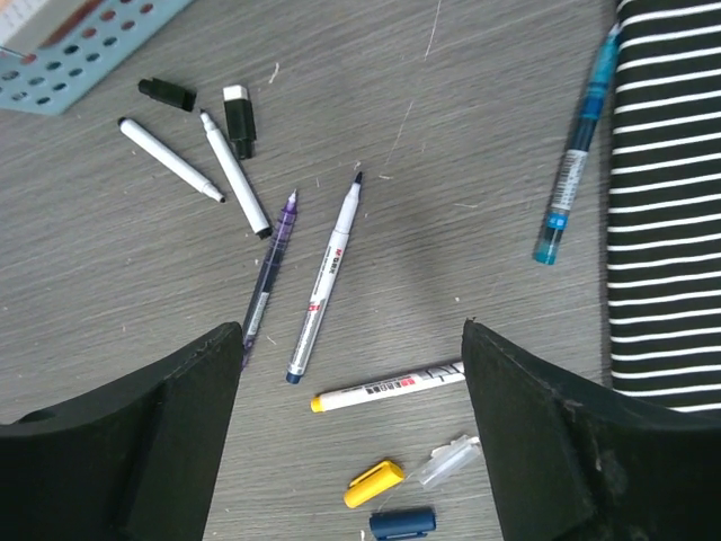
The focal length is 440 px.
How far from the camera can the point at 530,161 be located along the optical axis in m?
0.234

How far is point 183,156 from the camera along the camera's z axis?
0.906 ft

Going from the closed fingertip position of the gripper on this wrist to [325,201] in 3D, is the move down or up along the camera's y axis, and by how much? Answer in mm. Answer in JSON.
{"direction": "up", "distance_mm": 62}

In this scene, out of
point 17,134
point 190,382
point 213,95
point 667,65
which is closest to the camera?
point 190,382

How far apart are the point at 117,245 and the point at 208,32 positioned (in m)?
0.149

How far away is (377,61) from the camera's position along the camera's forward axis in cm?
24.3

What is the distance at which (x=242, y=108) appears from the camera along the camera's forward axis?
253mm

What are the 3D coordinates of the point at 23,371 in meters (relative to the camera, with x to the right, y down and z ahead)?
(-0.252, 0.073, 0.333)

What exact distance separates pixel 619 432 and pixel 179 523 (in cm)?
9.0

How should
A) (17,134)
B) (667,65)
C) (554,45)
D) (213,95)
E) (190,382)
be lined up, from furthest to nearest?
(17,134), (213,95), (554,45), (667,65), (190,382)

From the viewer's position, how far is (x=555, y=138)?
230 millimetres

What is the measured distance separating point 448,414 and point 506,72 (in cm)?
19.4

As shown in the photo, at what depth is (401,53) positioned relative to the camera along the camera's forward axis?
0.785 feet

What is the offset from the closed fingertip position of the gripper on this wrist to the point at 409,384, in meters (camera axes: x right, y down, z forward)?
(0.034, 0.046, 0.109)

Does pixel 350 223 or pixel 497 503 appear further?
pixel 350 223

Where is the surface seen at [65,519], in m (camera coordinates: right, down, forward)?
(-0.042, 0.035, 0.064)

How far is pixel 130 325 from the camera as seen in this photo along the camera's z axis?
305 millimetres

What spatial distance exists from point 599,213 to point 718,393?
4.21 inches

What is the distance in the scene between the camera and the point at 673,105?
0.203m

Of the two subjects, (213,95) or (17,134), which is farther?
(17,134)

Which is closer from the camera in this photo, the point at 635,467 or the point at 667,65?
the point at 635,467

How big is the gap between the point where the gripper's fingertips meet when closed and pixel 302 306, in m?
0.129

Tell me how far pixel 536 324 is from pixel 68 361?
1.060 ft

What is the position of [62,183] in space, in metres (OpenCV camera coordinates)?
(-0.199, -0.063, 0.299)

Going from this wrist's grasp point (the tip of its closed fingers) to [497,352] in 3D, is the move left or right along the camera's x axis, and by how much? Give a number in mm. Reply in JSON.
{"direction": "right", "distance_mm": 38}

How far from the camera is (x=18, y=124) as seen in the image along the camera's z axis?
29.8 centimetres

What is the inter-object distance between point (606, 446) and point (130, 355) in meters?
0.315
